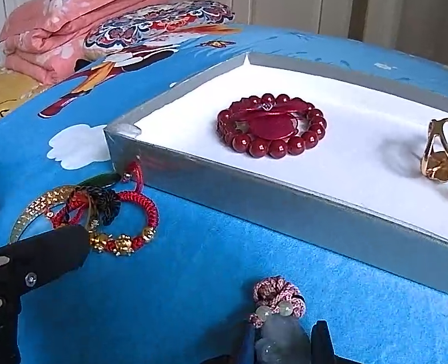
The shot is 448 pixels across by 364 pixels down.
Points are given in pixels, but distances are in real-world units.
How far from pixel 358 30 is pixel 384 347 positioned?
2.768 ft

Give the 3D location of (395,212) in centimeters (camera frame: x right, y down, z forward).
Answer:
(9.2, 1.4, 17.3)

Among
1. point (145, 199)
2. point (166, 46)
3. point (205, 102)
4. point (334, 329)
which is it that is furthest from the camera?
point (166, 46)

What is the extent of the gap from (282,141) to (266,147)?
0.035 feet

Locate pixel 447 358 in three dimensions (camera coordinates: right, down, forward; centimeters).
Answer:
(8.7, 6.7, 10.5)

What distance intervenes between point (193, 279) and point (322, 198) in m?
0.066

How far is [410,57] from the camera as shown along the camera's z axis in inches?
16.53

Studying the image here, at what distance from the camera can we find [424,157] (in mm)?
200

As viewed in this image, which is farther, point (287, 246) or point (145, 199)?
point (145, 199)

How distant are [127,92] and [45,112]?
3.68 inches

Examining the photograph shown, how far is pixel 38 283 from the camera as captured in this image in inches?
4.60

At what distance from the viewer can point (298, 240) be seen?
0.164 metres

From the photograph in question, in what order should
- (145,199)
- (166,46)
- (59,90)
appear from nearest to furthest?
(145,199) → (59,90) → (166,46)

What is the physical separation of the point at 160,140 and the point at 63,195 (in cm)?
7.4

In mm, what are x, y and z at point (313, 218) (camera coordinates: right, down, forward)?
(39, 15, 149)

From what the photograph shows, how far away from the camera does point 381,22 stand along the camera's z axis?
2.294 feet

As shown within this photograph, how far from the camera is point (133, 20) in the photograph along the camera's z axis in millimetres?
772

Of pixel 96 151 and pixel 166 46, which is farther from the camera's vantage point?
pixel 166 46

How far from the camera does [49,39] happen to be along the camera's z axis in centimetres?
95.2

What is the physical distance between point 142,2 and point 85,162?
1.091m

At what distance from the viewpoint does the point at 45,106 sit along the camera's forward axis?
35.2cm

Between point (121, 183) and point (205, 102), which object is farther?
point (205, 102)

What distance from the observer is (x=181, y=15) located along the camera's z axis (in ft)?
2.421
